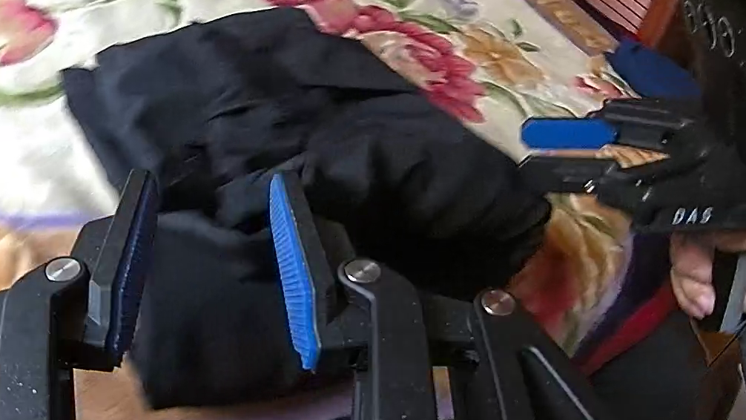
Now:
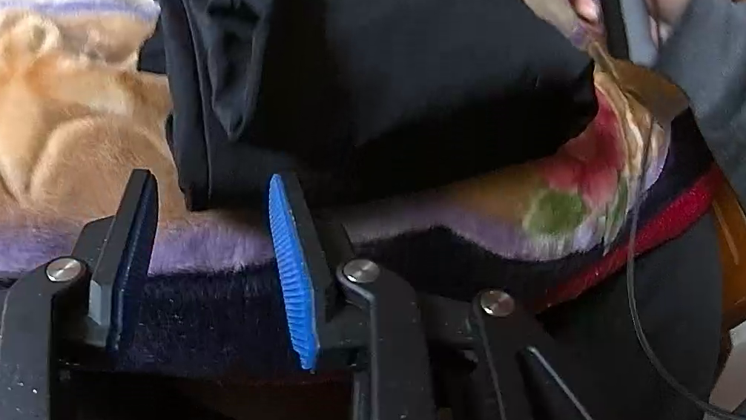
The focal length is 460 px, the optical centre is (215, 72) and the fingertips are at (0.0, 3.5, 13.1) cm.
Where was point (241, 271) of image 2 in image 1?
out of view
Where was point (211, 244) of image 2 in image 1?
out of view
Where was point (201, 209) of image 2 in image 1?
[160, 408]
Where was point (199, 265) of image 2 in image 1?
out of view
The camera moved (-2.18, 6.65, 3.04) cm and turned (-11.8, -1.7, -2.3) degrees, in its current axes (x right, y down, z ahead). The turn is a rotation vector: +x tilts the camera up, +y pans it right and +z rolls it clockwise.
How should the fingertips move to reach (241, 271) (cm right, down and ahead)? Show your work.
Same point in image 1: out of view, so can't triangulate
Estimated depth ~ 14.1 cm
Right of the camera ~ 0.9 cm
Down from the camera ~ 6.6 cm
Offset = (right, down, depth) - fingertips = (0.9, 6.6, 14.1) - (0.0, 3.5, 13.1) = (0.9, 3.1, 1.0) cm
Between the fingers? no
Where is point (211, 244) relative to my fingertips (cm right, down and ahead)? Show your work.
Same point in image 1: out of view, so can't triangulate
Estimated depth ~ 14.4 cm
Right of the camera ~ -0.1 cm
Down from the camera ~ 5.7 cm
Offset = (right, down, depth) - fingertips = (-0.1, 5.7, 14.4) - (0.0, 3.5, 13.1) = (-0.1, 2.2, 1.3) cm
Between the fingers? no
